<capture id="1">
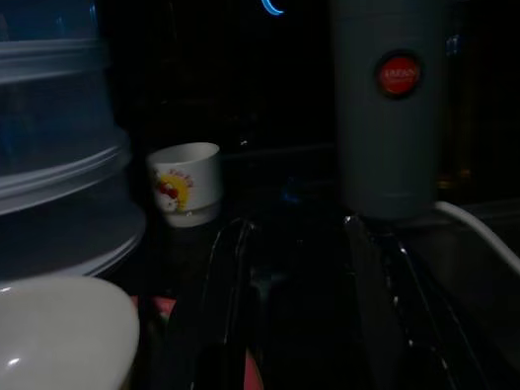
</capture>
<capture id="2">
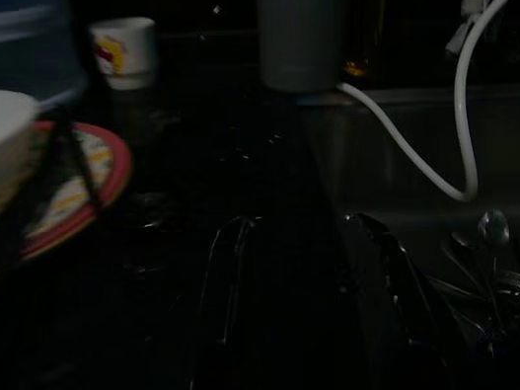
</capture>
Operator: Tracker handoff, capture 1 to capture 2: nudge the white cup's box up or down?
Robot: up
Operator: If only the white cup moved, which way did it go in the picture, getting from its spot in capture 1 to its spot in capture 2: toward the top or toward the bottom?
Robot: toward the top
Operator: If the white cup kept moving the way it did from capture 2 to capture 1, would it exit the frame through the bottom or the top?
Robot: the bottom
